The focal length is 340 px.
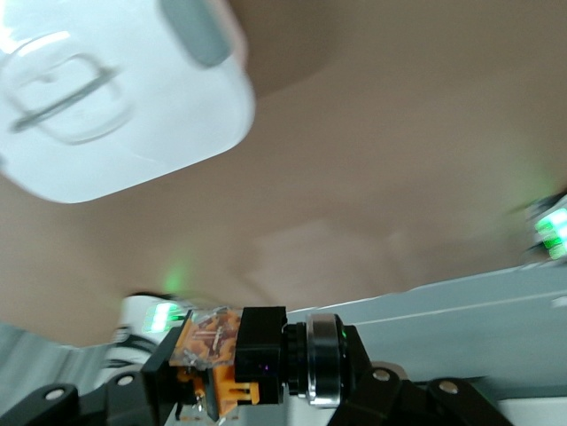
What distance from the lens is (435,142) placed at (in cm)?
51.5

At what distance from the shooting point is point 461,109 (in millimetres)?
473

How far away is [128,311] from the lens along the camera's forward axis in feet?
3.100

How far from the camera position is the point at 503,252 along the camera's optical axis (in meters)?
0.695

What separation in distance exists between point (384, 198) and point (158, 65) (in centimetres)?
43.5

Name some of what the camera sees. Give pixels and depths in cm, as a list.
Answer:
- orange switch [232,354]: 12.2 cm
- box [116,98]: 33.6 cm

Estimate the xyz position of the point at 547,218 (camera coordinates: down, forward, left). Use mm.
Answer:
(8, 592, -456)

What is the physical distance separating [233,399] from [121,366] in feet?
2.841

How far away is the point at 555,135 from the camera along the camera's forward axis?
48.9 cm

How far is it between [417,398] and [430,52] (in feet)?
1.409

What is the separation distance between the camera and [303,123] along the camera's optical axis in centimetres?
51.4

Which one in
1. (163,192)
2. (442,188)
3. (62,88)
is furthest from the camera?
(163,192)

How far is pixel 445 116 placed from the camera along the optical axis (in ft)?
1.584

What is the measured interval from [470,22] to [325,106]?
19.6 cm

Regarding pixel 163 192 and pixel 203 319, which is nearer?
pixel 203 319

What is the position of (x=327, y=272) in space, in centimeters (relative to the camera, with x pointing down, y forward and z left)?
(13.7, 80.7, -9.8)

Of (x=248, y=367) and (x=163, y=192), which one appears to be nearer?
(x=248, y=367)

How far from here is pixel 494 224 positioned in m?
0.637
